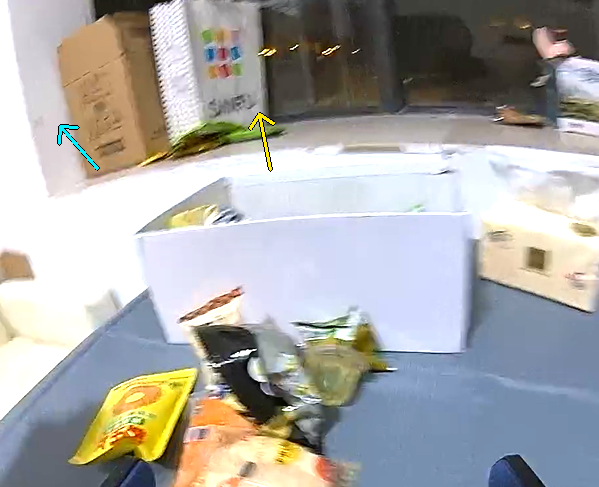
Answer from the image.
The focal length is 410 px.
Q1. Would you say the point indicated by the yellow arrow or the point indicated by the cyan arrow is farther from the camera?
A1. The point indicated by the yellow arrow.

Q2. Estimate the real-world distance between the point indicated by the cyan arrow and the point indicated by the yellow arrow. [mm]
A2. Approx. 548 mm.

